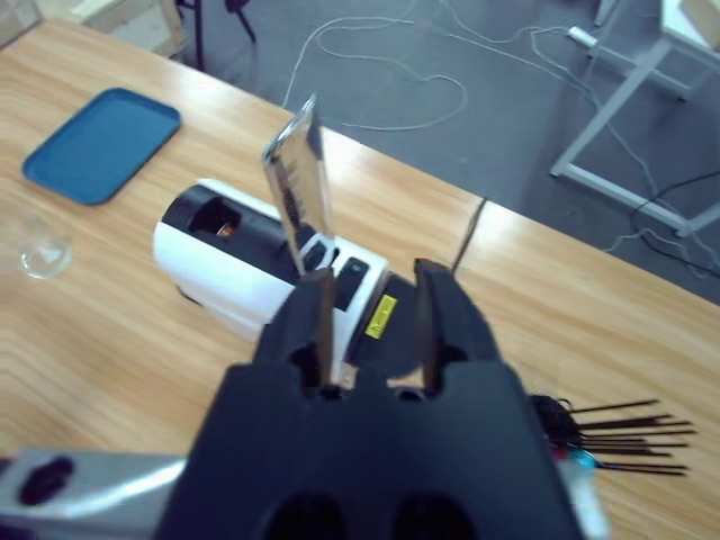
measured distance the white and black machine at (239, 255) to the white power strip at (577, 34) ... 121in
